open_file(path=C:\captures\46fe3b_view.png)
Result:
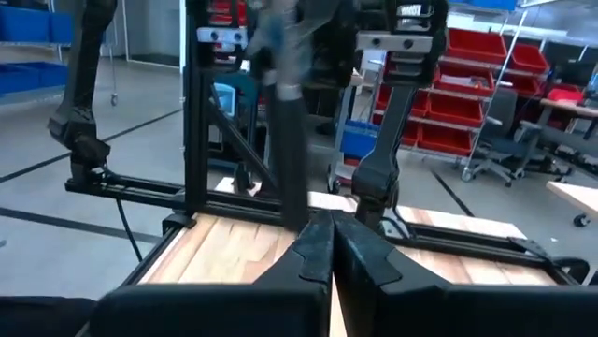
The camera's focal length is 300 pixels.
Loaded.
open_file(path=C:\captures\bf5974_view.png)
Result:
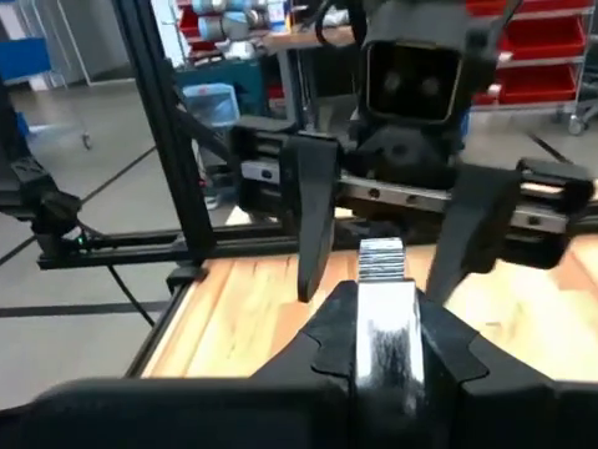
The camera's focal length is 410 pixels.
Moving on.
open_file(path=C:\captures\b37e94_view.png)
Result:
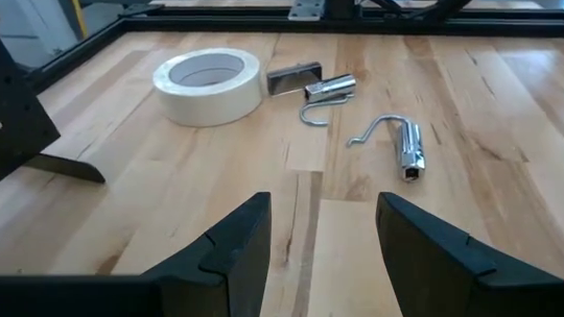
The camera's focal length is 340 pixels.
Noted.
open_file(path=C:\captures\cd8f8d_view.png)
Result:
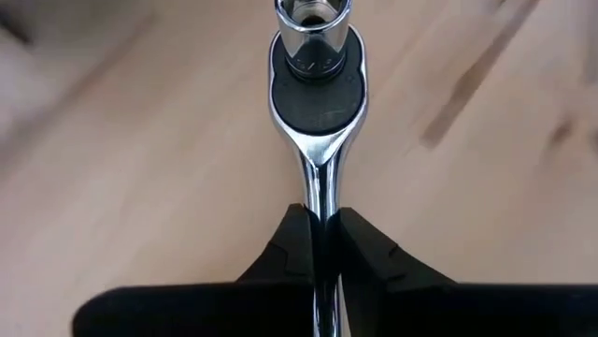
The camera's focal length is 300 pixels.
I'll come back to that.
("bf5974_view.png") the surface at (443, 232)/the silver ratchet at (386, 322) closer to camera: The silver ratchet at (386, 322).
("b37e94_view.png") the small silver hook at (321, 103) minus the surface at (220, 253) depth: 0.30 m.
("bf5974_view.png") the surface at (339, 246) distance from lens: 0.62 m.
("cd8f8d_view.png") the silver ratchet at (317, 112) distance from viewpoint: 0.09 m.
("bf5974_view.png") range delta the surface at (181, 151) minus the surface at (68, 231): -0.11 m.
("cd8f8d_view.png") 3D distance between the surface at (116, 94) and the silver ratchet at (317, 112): 0.14 m.
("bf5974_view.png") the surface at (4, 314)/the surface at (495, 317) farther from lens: The surface at (4, 314).
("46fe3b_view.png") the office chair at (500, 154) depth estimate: 3.50 m.
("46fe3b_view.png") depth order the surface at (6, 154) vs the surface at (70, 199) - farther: The surface at (6, 154).
